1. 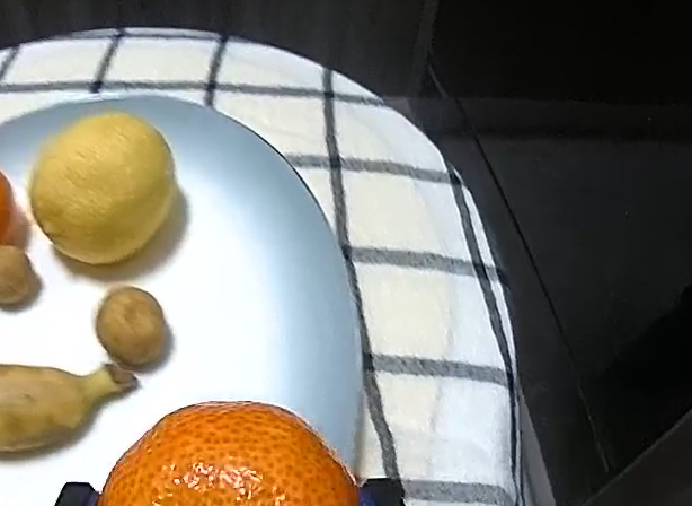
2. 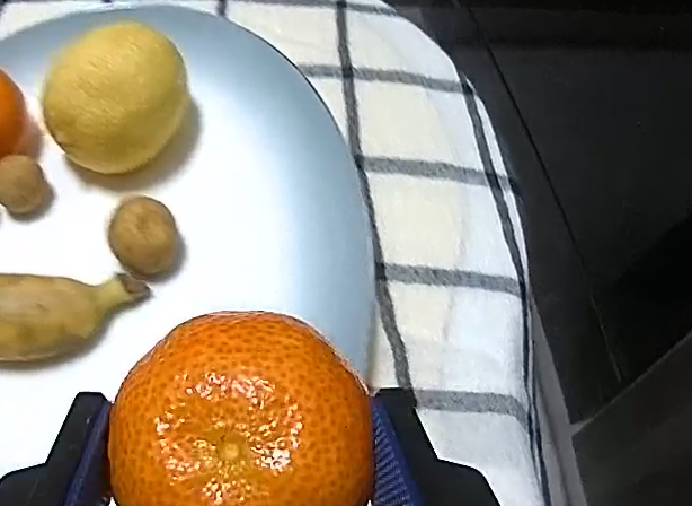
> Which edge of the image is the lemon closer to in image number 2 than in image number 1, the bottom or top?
Top.
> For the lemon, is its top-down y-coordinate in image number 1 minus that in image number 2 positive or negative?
Positive.
